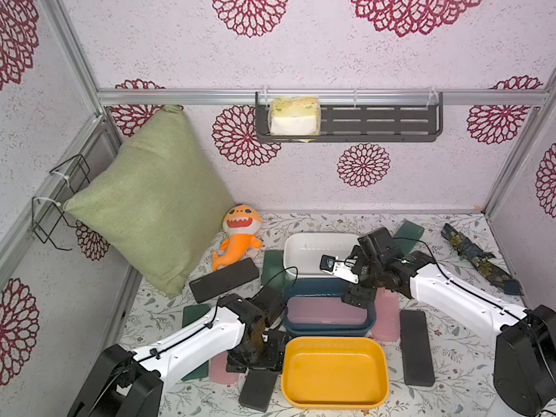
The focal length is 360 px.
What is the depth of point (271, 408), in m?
0.84
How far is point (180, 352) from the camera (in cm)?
49.7
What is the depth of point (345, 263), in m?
0.78
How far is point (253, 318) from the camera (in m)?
0.61
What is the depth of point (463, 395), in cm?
85.5
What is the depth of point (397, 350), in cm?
92.7
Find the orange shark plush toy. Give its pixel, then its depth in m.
(240, 222), 1.100 m
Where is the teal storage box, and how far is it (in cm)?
(309, 301), 102.4 cm
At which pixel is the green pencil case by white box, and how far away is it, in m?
(273, 272), 1.064 m
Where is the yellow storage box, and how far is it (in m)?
(352, 371), 0.878 m
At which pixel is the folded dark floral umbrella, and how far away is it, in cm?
(461, 242), 110.5 cm
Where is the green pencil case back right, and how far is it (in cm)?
(407, 236), 117.8 cm
